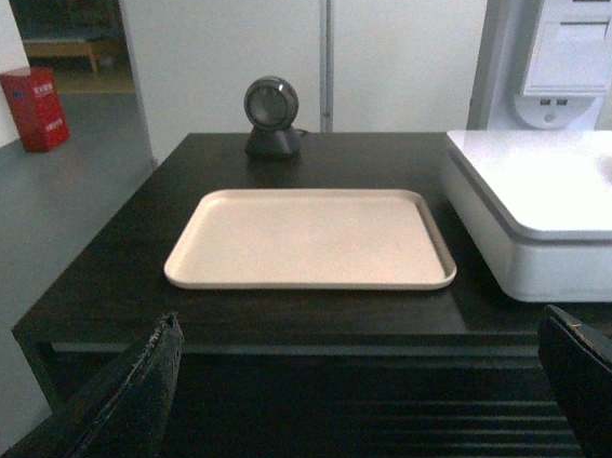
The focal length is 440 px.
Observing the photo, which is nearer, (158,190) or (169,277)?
(169,277)

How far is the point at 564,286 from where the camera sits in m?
0.369

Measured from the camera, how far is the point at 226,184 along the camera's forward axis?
67.3 centimetres

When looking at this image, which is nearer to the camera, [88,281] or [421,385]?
[421,385]

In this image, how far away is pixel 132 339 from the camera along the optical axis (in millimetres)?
391

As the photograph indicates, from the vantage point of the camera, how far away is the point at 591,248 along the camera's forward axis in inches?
14.02

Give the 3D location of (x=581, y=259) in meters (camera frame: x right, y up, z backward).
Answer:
(0.233, -0.026, -0.359)

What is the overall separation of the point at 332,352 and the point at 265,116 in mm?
474

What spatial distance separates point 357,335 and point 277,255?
0.484 feet

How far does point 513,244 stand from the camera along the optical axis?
0.372 metres

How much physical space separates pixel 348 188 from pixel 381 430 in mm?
343

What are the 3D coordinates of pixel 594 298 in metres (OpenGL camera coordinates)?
(0.253, -0.062, -0.372)

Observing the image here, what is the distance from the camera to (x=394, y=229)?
52.9 cm

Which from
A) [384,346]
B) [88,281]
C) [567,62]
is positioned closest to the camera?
[384,346]

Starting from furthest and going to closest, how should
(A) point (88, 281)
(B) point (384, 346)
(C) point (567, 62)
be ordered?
(C) point (567, 62) → (A) point (88, 281) → (B) point (384, 346)

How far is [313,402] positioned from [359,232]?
8.19 inches

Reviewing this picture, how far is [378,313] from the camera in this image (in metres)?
0.401

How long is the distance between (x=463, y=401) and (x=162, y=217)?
0.422 meters

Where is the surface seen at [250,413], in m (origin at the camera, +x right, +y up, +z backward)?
(-0.053, -0.175, -0.410)

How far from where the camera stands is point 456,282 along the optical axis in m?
0.434

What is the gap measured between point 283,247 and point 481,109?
40.6 centimetres

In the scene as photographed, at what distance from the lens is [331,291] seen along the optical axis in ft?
1.420

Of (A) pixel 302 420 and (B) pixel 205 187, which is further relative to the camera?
(B) pixel 205 187
